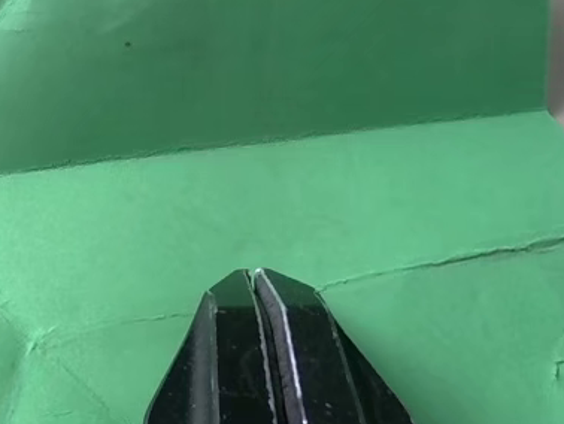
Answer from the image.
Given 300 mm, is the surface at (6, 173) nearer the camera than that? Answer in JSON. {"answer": true}
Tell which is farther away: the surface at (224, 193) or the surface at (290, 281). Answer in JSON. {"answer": "surface at (224, 193)"}
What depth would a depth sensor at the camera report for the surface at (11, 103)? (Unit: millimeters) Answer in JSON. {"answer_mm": 114}
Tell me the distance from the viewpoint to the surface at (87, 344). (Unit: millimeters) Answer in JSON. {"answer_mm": 94}
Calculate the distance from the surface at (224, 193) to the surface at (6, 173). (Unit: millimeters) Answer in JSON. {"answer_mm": 45}
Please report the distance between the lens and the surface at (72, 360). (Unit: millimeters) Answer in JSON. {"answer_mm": 92}
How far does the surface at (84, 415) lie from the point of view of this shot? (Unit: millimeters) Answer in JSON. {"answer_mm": 86}
